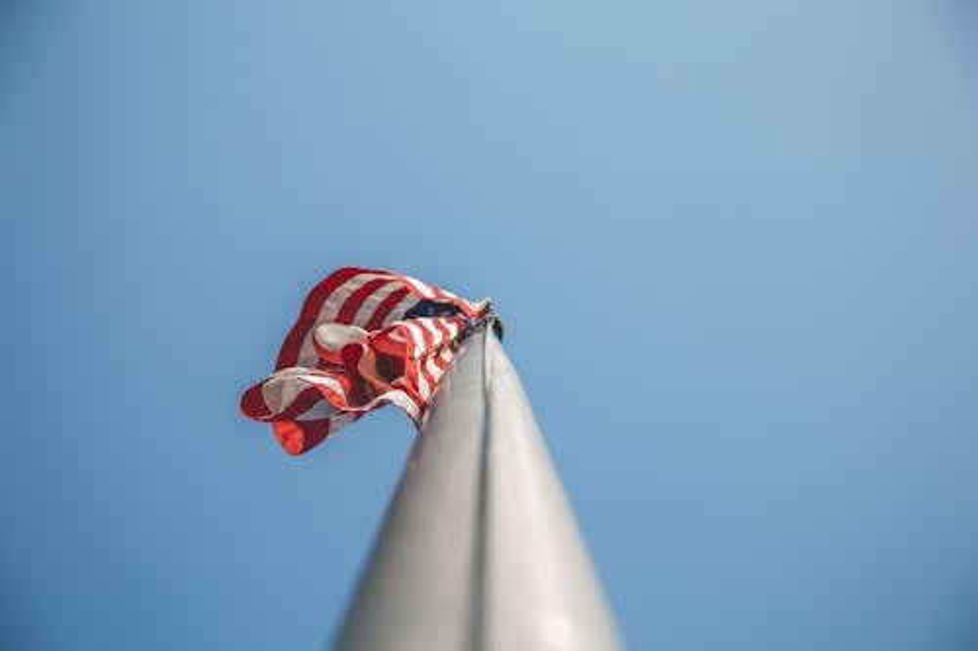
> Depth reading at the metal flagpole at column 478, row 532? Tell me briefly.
The depth of the metal flagpole at column 478, row 532 is 170 cm.
